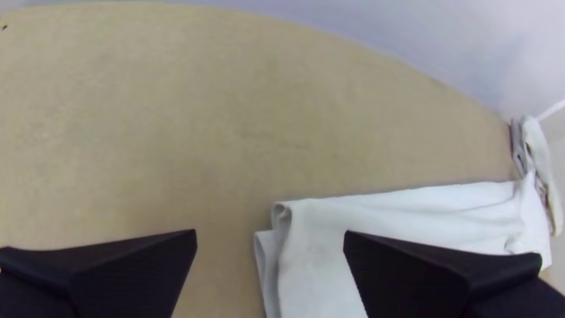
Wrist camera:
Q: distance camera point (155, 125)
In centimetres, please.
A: Its depth is about 16.3 cm.
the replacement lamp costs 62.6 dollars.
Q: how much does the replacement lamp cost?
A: 62.6 dollars
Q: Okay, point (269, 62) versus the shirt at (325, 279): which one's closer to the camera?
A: Closer: the shirt at (325, 279)
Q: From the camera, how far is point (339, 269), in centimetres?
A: The depth is 17.7 cm.
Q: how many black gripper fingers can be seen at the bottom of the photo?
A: two fingers
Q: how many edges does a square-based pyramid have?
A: eight edges
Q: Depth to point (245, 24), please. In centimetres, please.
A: Close to 23.3 cm.
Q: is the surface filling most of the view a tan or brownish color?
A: yes, it's a tan, brownish color.
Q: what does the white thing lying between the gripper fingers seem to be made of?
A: it looks like it's made of soft fabric.
